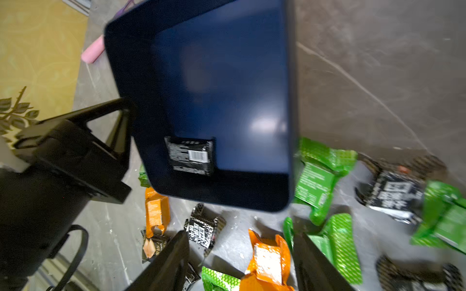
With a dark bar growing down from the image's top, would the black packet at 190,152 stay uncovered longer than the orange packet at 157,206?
no
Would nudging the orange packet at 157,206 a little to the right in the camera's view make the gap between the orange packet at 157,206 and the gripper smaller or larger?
smaller
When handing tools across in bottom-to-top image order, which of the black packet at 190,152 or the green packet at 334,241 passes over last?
the black packet
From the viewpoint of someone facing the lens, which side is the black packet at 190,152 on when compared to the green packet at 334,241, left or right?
right
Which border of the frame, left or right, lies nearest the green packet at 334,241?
right
